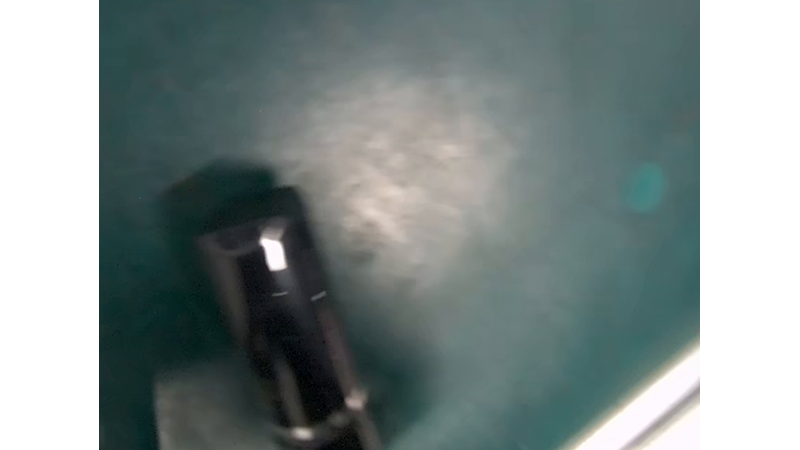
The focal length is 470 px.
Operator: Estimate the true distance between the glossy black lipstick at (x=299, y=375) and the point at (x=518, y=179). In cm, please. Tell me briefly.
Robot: About 6.1 cm, straight-line.
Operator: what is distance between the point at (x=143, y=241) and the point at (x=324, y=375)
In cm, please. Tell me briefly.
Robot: approx 4.1 cm
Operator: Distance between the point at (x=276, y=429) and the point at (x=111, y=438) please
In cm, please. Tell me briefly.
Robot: Around 3.4 cm.
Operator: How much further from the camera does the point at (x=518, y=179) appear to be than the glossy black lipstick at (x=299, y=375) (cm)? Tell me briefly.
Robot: 2.3 cm farther.
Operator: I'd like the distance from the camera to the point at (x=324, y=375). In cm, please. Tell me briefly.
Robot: 8.7 cm.
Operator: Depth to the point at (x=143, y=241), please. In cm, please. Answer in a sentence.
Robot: I'd estimate 7.8 cm.
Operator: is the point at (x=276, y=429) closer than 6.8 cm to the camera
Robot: no
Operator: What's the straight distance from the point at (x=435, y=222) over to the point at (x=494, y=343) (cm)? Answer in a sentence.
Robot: They're about 3.6 cm apart.
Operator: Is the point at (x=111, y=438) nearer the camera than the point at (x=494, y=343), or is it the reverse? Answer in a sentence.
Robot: The point at (x=111, y=438) is closer.
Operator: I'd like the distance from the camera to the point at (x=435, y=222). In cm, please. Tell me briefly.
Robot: Approximately 10.2 cm.
